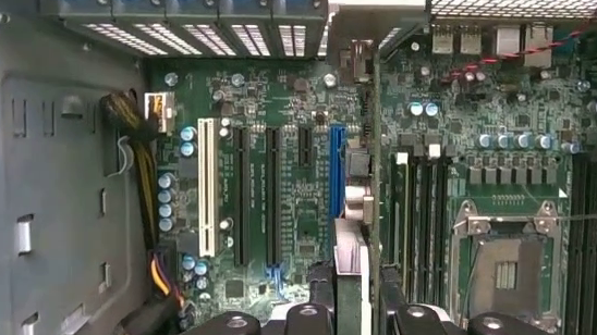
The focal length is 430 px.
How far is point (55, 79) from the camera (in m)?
0.17
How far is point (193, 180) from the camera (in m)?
0.27
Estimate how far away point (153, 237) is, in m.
0.27
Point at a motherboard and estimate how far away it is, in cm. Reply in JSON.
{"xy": [486, 144], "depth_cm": 27.5}
